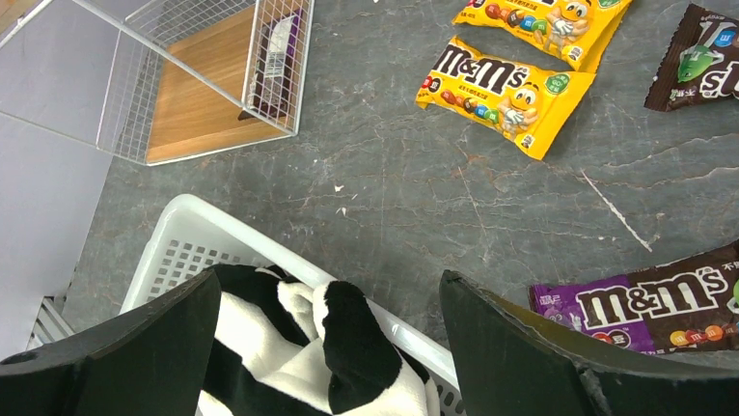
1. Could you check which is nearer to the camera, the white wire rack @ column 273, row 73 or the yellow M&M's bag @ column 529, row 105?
The yellow M&M's bag.
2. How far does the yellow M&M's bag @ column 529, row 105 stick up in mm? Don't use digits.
Twenty-eight millimetres.
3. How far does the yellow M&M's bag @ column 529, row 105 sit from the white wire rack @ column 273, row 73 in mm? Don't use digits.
Two hundred seventy millimetres.
